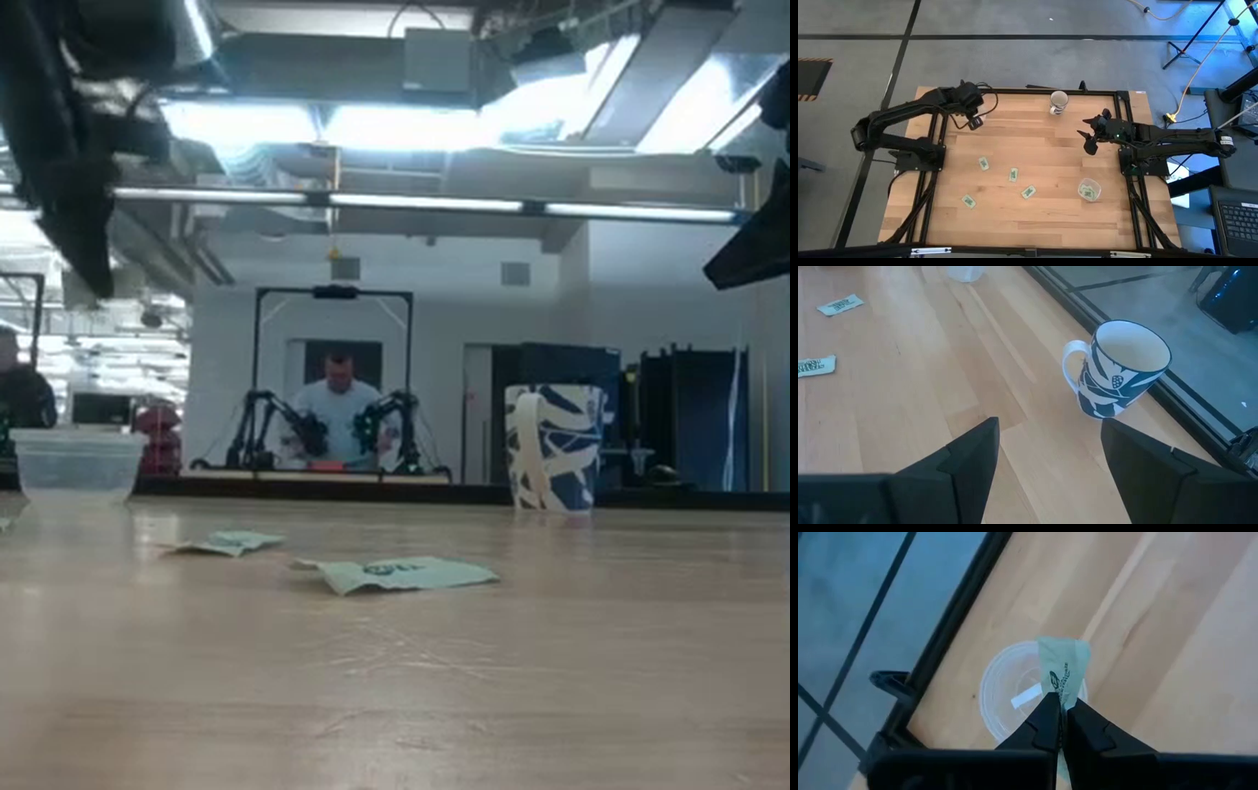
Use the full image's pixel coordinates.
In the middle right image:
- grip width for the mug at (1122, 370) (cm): 12
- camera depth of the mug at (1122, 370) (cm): 23
